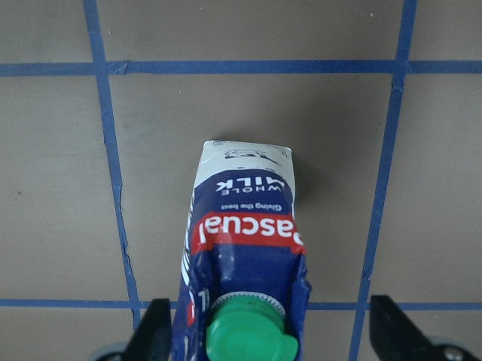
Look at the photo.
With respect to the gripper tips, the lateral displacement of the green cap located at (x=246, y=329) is 10mm to the left.
